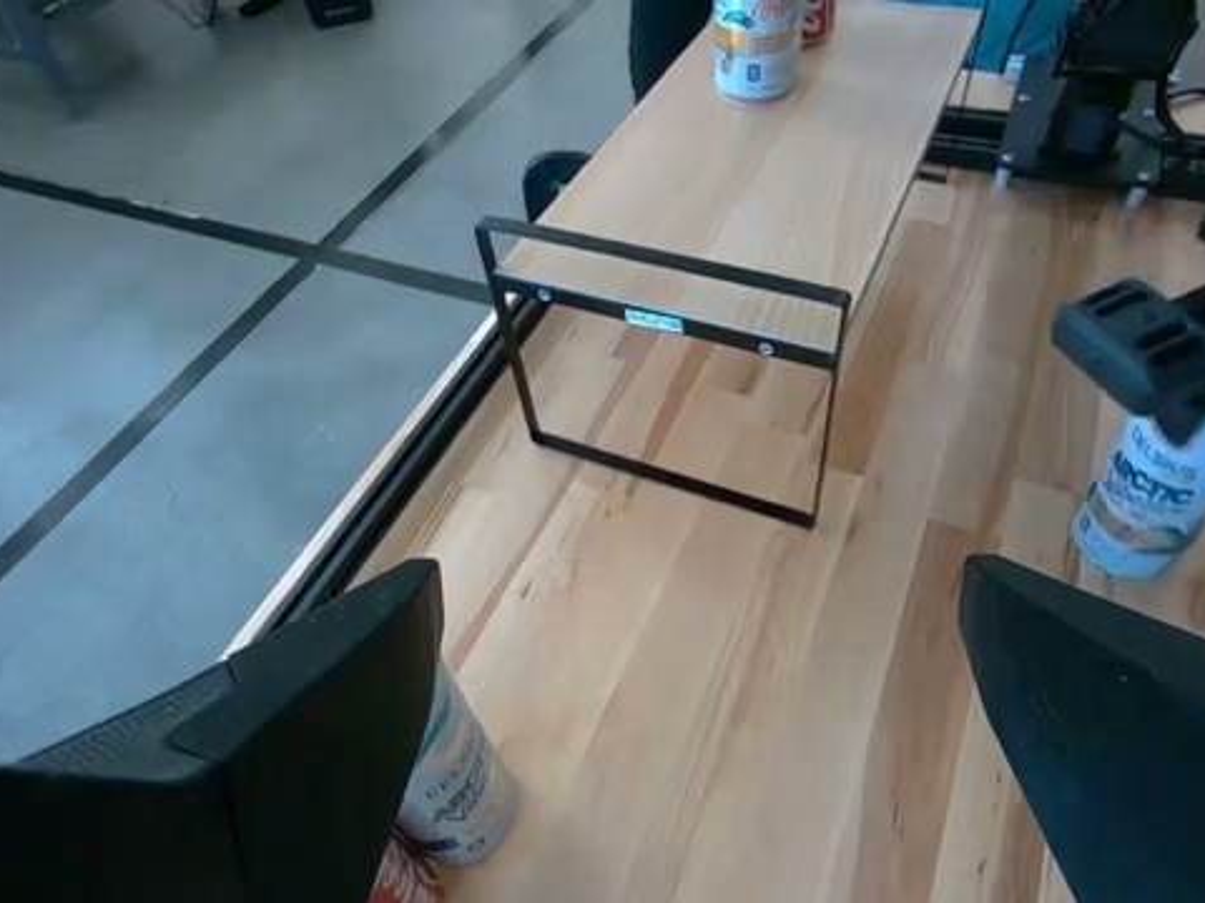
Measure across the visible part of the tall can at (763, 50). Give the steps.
True span ≈ 5.4 cm
Edge pixels: (716, 50), (799, 50)
Apparent span = 799 - 716 = 83 px
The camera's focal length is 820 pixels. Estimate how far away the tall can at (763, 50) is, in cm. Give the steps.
Depth = focal length · true span / apparent span = 820 · 5.4 / 83 = 53.3 cm
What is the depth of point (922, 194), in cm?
71.5
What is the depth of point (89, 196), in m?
2.545
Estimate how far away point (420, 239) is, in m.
2.252
